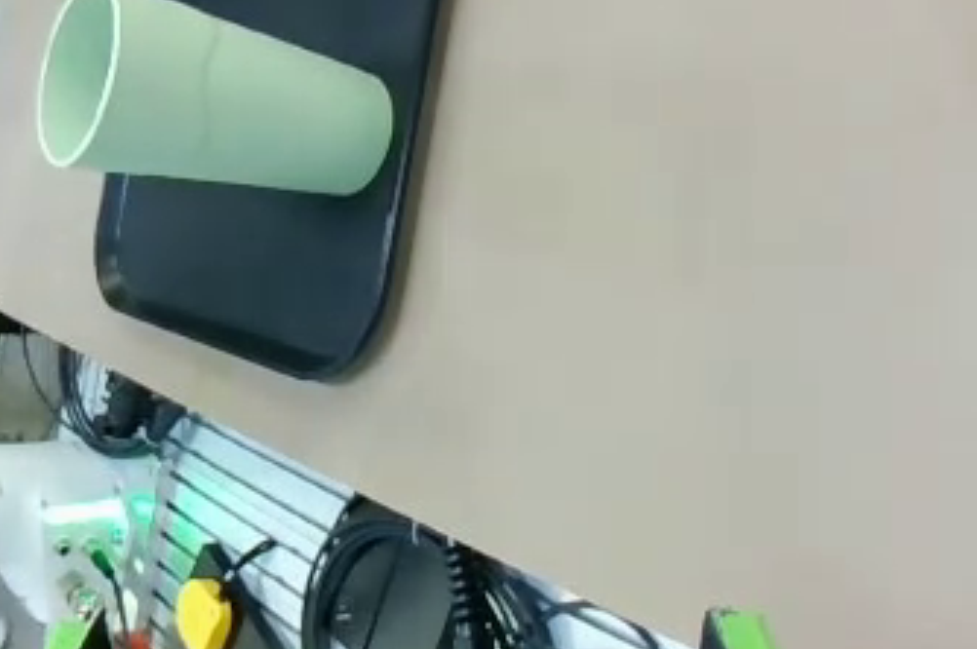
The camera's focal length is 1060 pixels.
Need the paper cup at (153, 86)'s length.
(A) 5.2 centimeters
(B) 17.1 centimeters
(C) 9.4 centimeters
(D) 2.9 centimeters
B
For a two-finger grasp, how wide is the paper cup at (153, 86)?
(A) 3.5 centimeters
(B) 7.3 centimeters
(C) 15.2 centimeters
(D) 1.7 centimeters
B
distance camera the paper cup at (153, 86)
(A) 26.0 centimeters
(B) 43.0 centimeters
B
